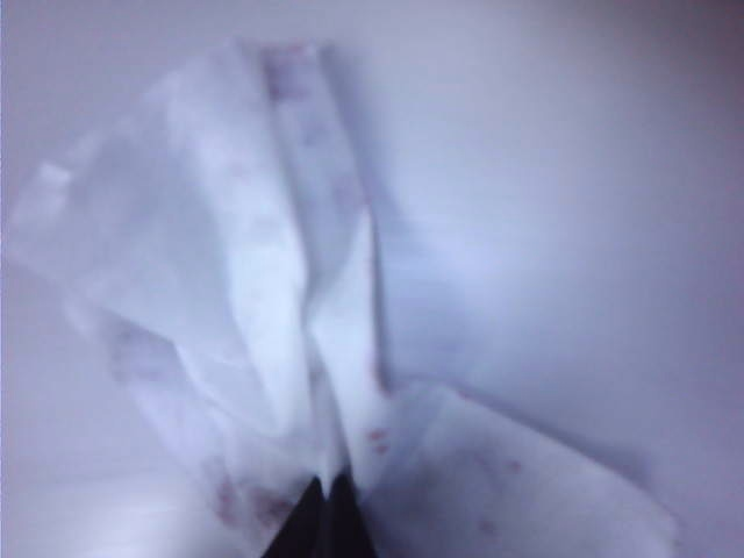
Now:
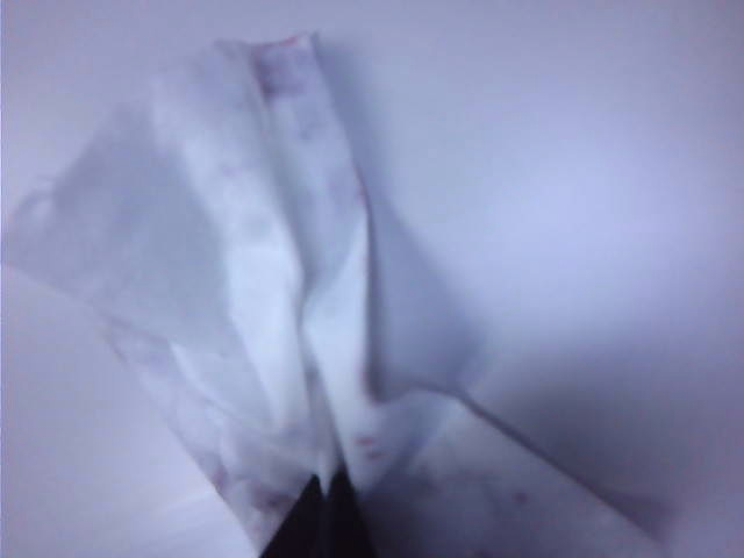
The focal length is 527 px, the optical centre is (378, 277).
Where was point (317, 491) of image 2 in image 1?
on the gripper
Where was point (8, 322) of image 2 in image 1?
out of view
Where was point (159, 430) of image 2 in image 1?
out of view
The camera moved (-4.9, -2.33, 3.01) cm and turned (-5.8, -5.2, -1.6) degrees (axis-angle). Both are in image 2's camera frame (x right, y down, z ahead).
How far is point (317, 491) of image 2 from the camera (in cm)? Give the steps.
Same point in image 1: it moves with the camera, so can't triangulate
Depth by eye ≈ 8.7 cm
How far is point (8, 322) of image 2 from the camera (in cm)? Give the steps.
Same point in image 1: out of view, so can't triangulate
Depth by eye ≈ 13.6 cm
